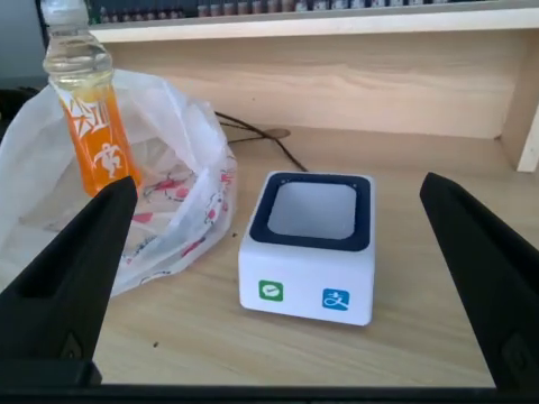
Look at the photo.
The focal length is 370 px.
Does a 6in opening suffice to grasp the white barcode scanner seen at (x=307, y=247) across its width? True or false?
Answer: true
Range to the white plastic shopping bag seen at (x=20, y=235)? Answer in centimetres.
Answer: ~39.1cm
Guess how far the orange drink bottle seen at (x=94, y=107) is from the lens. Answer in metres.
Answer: ~0.392m
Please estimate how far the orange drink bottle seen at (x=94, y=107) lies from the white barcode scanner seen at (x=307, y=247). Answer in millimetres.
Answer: ~277mm
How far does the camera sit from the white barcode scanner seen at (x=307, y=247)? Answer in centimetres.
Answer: ~27.0cm
